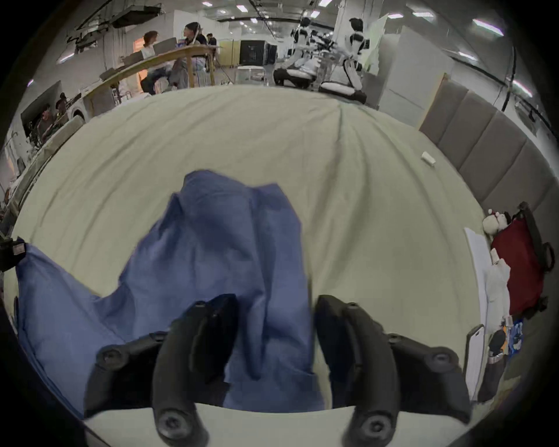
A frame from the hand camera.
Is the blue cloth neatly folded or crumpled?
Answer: Crumpled
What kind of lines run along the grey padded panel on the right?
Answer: Straight seams dividing it into panels
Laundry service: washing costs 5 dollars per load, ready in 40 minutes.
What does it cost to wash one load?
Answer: Washing one load costs 5 dollars.
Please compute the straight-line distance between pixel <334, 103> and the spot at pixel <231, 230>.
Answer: About 54.6 centimetres.
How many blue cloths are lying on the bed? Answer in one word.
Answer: One
